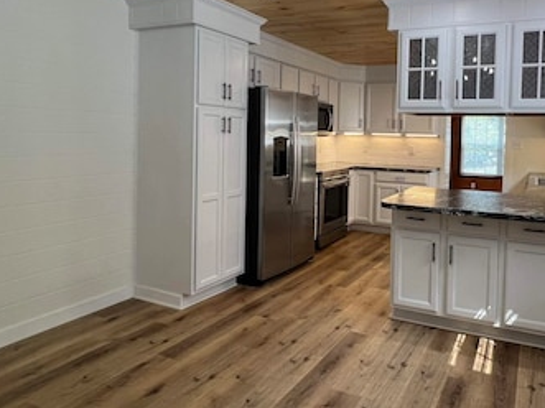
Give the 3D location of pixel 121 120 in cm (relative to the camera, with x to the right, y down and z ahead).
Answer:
(-114, -69, 369)

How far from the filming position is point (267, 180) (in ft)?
13.2

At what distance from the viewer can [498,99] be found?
108 inches

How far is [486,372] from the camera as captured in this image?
250 centimetres

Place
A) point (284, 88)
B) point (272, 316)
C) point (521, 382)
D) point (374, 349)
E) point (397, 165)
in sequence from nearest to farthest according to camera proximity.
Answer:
1. point (521, 382)
2. point (374, 349)
3. point (272, 316)
4. point (284, 88)
5. point (397, 165)

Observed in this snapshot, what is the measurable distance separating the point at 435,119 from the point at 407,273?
3057 millimetres

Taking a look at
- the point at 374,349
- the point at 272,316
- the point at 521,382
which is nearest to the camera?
the point at 521,382

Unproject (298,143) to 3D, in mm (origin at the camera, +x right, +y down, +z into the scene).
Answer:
(292, -610, 4255)

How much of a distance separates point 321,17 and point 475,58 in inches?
55.2

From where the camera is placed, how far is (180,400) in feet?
8.24

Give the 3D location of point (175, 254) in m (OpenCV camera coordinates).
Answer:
(-0.70, 0.35, 3.70)

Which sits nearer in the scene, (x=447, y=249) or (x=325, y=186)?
(x=447, y=249)

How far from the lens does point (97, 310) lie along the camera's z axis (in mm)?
3752

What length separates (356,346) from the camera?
2919 millimetres

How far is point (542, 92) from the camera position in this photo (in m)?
2.57

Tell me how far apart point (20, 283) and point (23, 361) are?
1.66 ft

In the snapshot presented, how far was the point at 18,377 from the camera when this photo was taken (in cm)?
287

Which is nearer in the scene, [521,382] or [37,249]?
[521,382]

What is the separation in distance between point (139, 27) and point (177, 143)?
0.98 meters

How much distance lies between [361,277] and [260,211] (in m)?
1.17

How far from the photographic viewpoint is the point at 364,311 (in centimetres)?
345

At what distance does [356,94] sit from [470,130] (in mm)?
1671

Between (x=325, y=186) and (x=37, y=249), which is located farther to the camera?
(x=325, y=186)
